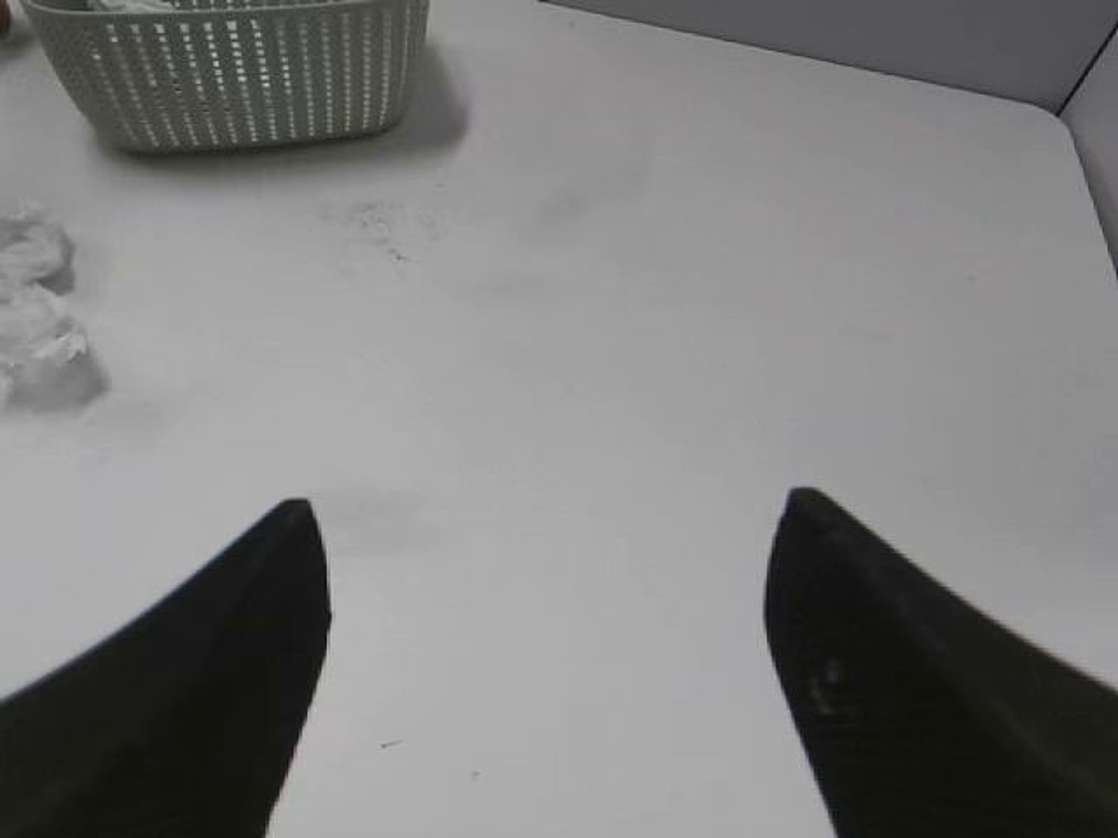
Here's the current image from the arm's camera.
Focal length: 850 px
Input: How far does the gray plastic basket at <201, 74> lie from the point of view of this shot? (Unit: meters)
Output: 0.440 m
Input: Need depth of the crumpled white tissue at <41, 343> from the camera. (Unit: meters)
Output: 0.370 m
